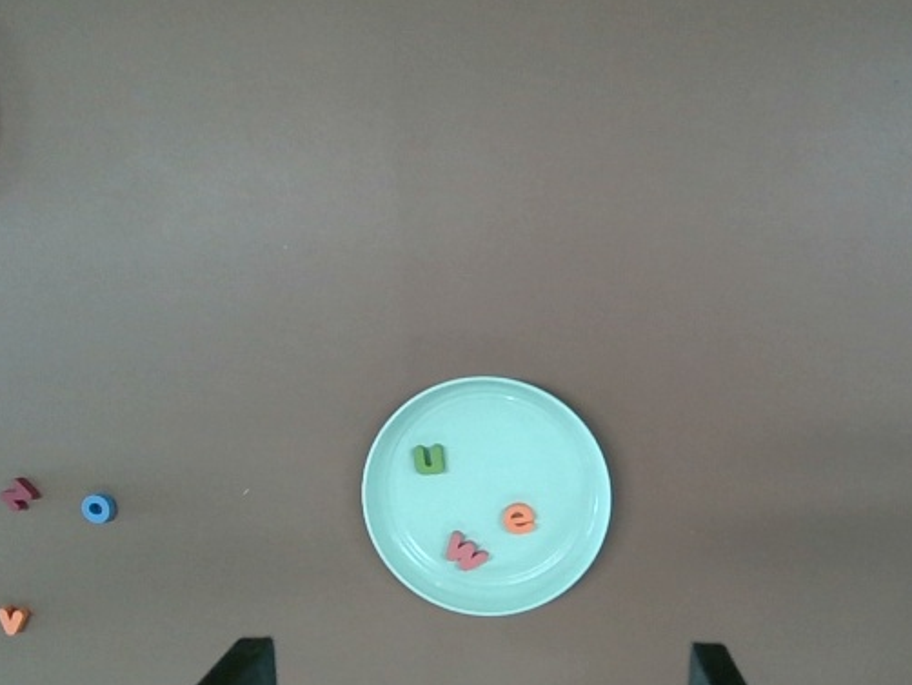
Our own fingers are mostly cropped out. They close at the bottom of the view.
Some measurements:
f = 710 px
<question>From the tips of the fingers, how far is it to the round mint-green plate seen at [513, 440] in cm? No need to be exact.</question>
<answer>41</answer>
